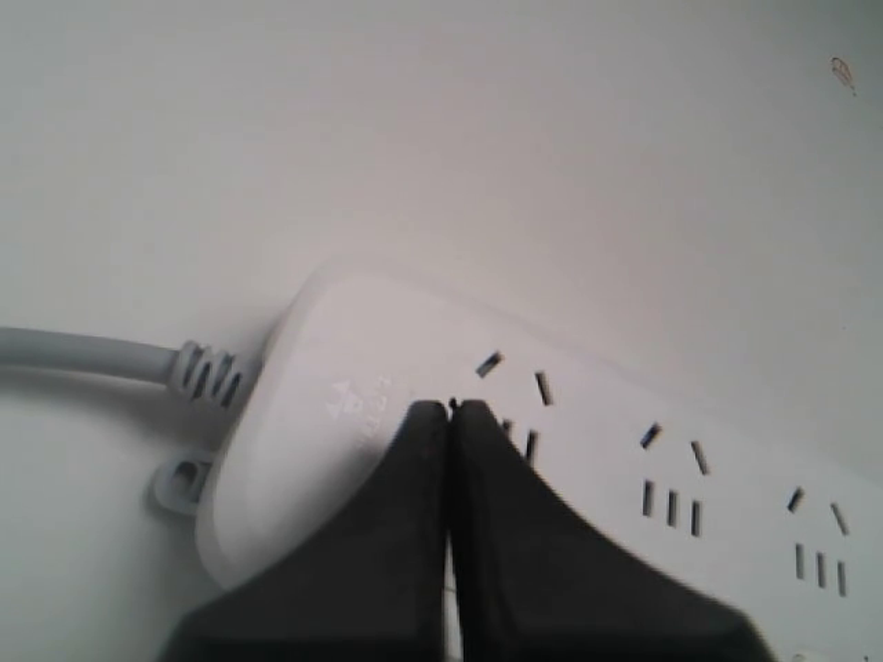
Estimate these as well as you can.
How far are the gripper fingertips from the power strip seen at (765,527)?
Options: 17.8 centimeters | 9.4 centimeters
9.4 centimeters
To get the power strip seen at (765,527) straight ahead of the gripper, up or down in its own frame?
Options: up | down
down
